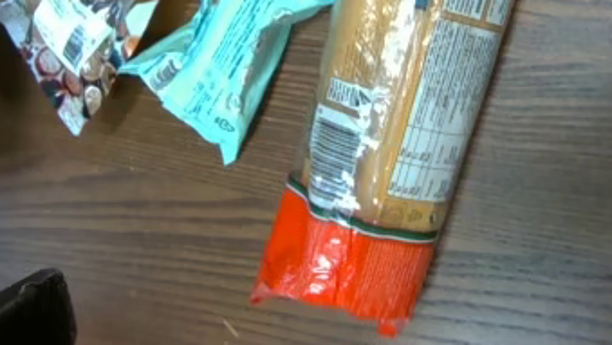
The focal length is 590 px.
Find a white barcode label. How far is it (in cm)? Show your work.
Position in the image: (334, 136)
Edges: (333, 208), (336, 111)
Size in the image = √((336 − 333)² + (208 − 111)²) = 97 px
Physical size ≈ 4.4 cm
Distance = focal length × physical size / size in the image = 590 × 4.4 / 97 = 26.8 cm
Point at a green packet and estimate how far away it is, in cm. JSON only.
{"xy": [206, 71], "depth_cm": 31.3}
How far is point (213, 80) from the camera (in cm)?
31.2
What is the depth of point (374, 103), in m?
0.254
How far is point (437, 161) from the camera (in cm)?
26.0
